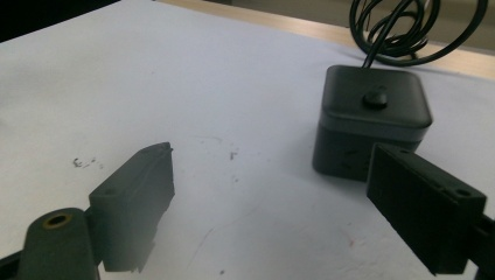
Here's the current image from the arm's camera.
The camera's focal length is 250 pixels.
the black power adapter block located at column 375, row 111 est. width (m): 0.06
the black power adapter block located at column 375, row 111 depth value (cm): 14
